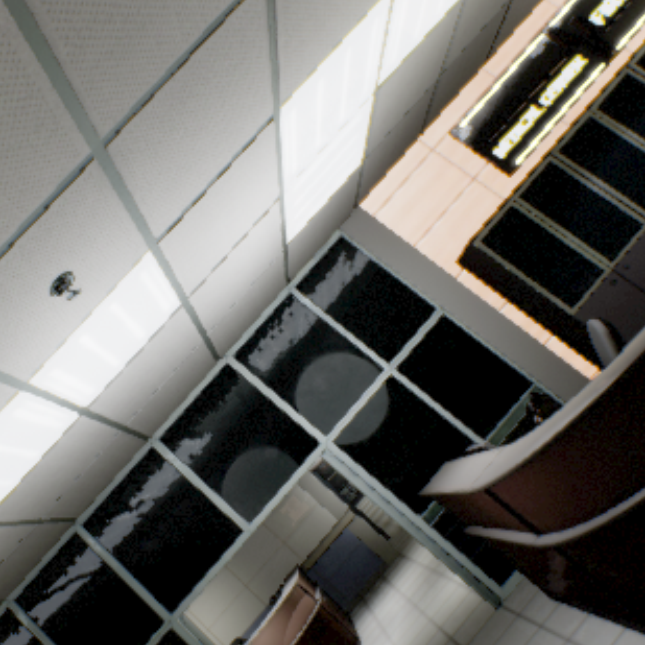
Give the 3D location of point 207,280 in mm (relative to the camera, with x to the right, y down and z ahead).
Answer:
(-813, -276, 4561)

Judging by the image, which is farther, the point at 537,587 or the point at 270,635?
the point at 270,635

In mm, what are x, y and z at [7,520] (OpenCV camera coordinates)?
(-2227, 1403, 4351)

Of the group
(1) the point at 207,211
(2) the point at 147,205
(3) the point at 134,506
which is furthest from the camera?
(3) the point at 134,506

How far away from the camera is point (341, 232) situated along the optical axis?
6.78 metres

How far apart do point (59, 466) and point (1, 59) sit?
3353 millimetres

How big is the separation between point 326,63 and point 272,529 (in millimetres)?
9424

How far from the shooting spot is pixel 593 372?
21.3 ft

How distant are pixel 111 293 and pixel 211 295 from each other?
4.70 feet

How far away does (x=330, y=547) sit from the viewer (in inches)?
459

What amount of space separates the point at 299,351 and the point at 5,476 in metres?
3.21

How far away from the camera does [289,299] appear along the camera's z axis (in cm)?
660

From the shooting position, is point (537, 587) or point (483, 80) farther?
point (483, 80)

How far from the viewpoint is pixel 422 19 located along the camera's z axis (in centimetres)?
473

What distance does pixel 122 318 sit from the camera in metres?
3.76

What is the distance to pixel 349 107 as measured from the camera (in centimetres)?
466

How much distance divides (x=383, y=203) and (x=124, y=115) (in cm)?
454

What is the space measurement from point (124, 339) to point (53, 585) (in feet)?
10.6

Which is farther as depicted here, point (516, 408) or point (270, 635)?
point (270, 635)

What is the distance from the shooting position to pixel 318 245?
653 cm

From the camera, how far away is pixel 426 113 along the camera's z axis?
6.66m

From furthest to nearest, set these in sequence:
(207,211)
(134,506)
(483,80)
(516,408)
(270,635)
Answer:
(270,635) > (483,80) > (516,408) > (134,506) > (207,211)

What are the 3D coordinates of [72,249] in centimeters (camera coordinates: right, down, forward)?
(-111, -32, 282)
